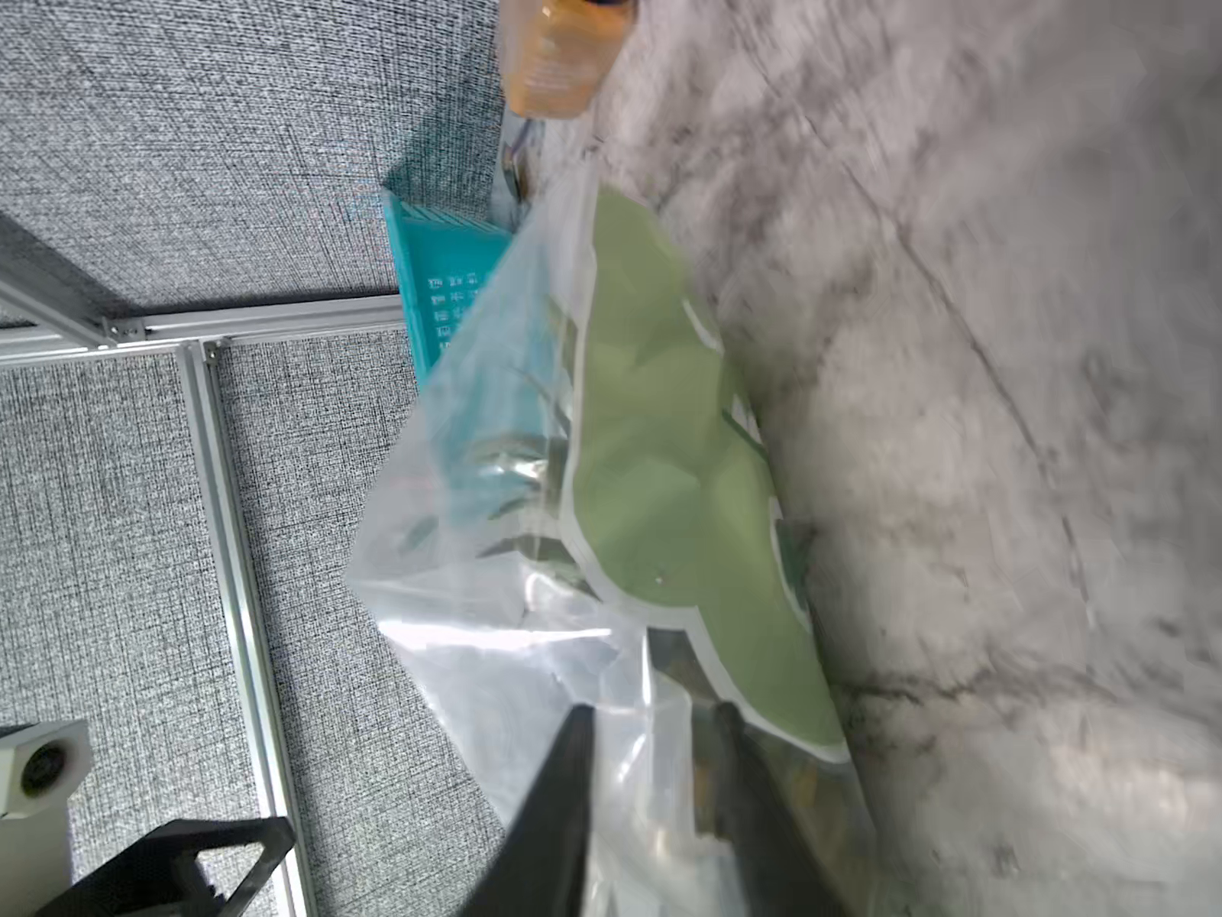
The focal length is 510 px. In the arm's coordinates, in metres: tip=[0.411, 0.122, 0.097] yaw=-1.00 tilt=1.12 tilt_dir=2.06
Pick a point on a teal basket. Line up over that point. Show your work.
Teal basket: at (449, 250)
Spot straight below the gripper: (965, 598)
Gap right in the image ≈ -0.346 m
Gap up in the image ≈ 0.063 m
Image right, in the arm's axes = (cos(yaw), sin(yaw)) = (cos(-1.00), sin(-1.00)) = (0.540, -0.841)
Image up, in the arm's axes = (-sin(yaw), cos(yaw)) = (0.841, 0.540)
Move = gap right · image right + gap up · image up = -0.346 · (0.540, -0.841) + 0.063 · (0.841, 0.540) = (-0.134, 0.325) m
Target = tip + move = (0.411, 0.122) + (-0.134, 0.325) = (0.277, 0.447) m
Length of the move = √((-0.134)² + 0.325²) = 0.352 m
Already lined up (within 0.02 m)? 0.352 ≥ 0.02, so no
